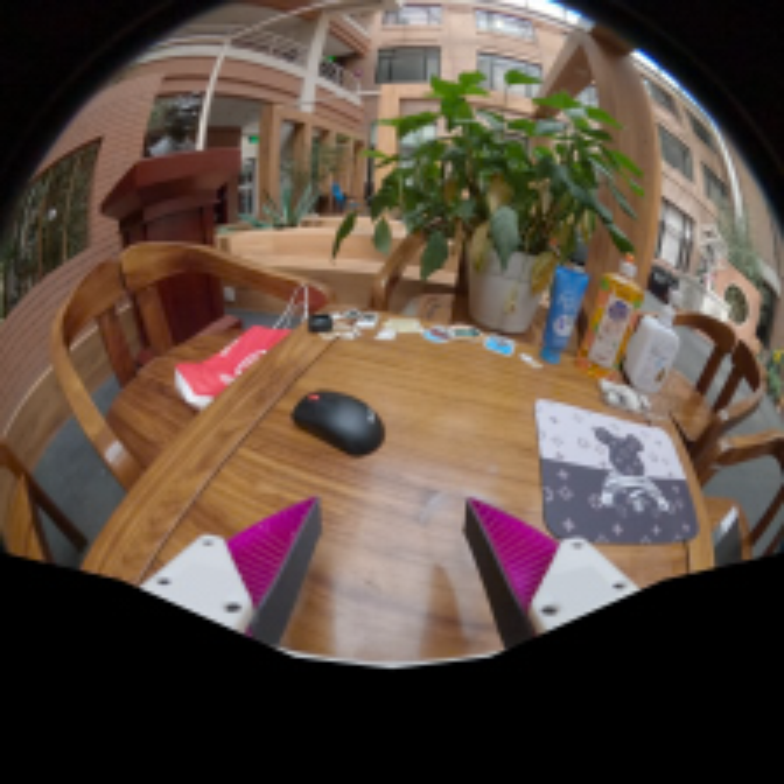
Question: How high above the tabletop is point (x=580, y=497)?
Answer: About 0.0 in

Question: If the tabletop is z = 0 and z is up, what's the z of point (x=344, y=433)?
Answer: About 0.7 in

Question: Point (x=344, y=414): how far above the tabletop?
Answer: About 1.1 in

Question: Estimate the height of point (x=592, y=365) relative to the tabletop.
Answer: About 0.7 in

